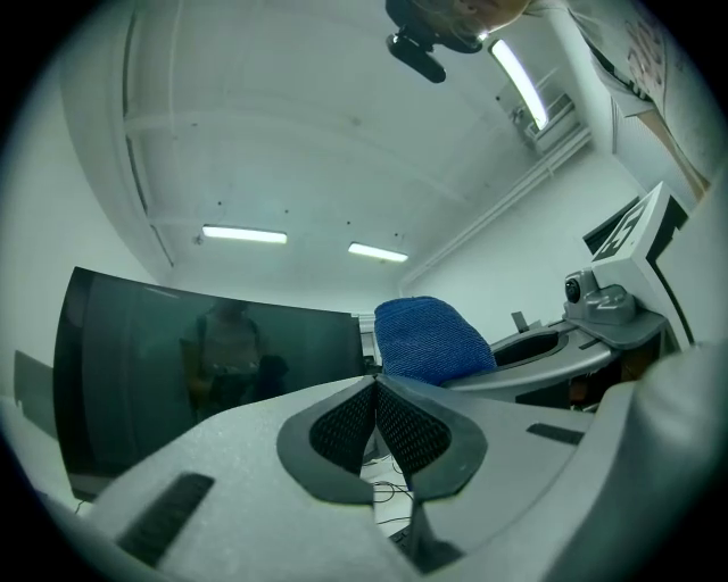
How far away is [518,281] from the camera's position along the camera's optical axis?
7.350ft

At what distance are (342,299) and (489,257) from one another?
9.892 ft

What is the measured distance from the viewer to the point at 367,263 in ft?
13.134

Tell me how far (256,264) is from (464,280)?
13.580 ft

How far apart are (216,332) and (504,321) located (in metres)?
3.300

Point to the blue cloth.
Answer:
(430, 338)

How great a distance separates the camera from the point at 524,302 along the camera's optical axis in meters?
2.128

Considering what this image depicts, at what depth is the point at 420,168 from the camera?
7.029 feet

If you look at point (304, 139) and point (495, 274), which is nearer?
point (304, 139)

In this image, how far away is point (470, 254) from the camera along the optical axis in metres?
3.019

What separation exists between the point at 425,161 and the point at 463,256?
1.909 meters

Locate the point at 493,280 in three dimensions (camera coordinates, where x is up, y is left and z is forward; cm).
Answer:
(20.9, -212.6, 261.9)

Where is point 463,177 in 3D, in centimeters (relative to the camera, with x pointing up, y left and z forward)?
(187.0, -151.5, 230.3)

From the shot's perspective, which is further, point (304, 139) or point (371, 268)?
point (371, 268)

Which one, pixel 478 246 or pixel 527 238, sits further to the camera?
pixel 478 246

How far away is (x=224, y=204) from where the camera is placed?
193.8cm

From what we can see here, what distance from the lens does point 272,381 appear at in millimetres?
262

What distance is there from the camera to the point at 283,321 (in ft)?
1.017
